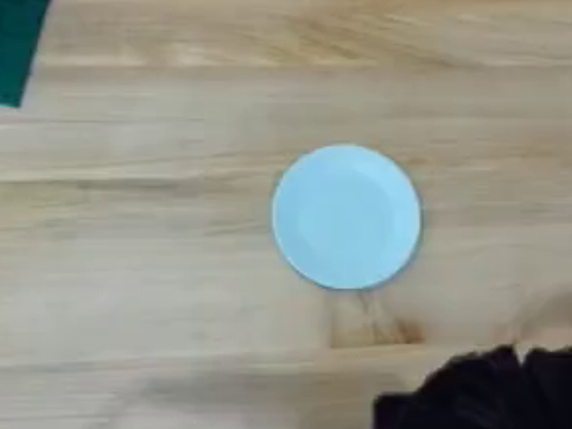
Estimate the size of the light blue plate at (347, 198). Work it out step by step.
Real size ≈ 11.5 cm
Edges: (272, 217), (420, 217)
Apparent size = 420 - 272 = 148 px
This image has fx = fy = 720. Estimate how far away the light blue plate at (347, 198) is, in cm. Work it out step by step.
Depth = focal length × real size / apparent size = 720 × 11.5 / 148 = 55.9 cm
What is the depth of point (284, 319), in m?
0.54
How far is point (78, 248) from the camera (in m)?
0.53
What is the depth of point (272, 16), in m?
0.58
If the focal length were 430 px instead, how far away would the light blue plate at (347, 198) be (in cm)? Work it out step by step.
Depth = focal length × real size / apparent size = 430 × 11.5 / 148 = 33.4 cm
